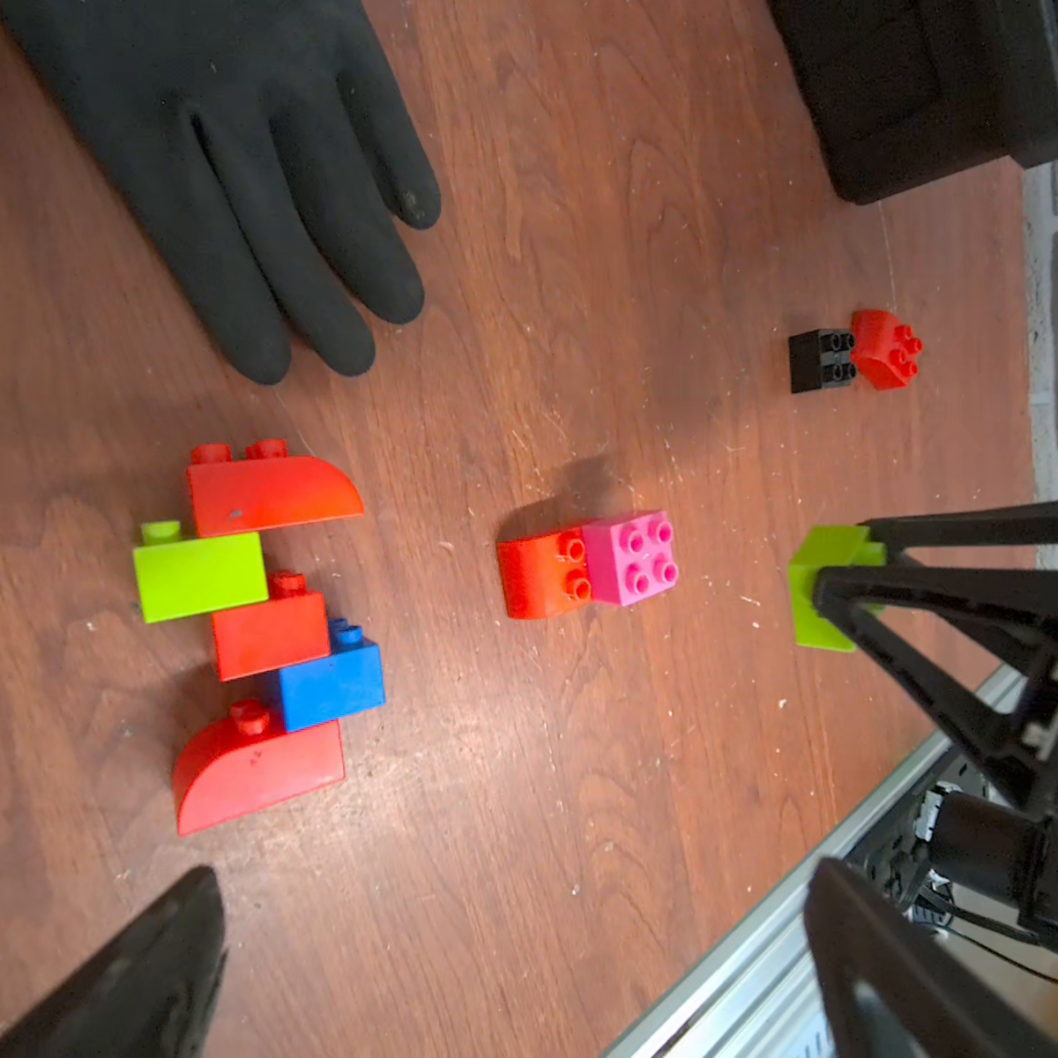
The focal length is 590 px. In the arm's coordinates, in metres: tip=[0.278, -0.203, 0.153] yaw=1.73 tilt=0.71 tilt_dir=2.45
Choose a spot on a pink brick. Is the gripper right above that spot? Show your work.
Pink brick: pixel (630, 545)
Spot straight below the gripper: (333, 706)
Error right in the image ≈ 0.119 m
Error up in the image ≈ 0.045 m
Image right, in the arm's axes = (cos(yaw), sin(yaw)) = (cos(1.73), sin(1.73)) = (-0.159, 0.987)
Image up, in the arm's axes = (-sin(yaw), cos(yaw)) = (-0.987, -0.159)
Move = error right * image right + error up * image up = 0.119 * (-0.159, 0.987) + 0.045 * (-0.987, -0.159) = (-0.063, 0.110) m
Goal = tip + move = (0.278, -0.203) + (-0.063, 0.110) = (0.215, -0.093) m
Distance to move = sqrt((-0.063)^2 + 0.110^2) = 0.127 m
Lined up (within 0.02 m)? 0.127 >= 0.02, so no
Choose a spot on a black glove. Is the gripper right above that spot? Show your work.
Black glove: pixel (236, 112)
Spot straight below the gripper: (333, 706)
Error right in the image ≈ -0.025 m
Error up in the image ≈ 0.164 m
Image right, in the arm's axes = (cos(yaw), sin(yaw)) = (cos(1.73), sin(1.73)) = (-0.159, 0.987)
Image up, in the arm's axes = (-sin(yaw), cos(yaw)) = (-0.987, -0.159)
Move = error right * image right + error up * image up = -0.025 * (-0.159, 0.987) + 0.164 * (-0.987, -0.159) = (-0.158, -0.051) m
Goal = tip + move = (0.278, -0.203) + (-0.158, -0.051) = (0.120, -0.254) m
Distance to move = sqrt((-0.158)^2 + (-0.051)^2) = 0.166 m
Lined up (within 0.02 m)? 0.166 >= 0.02, so no
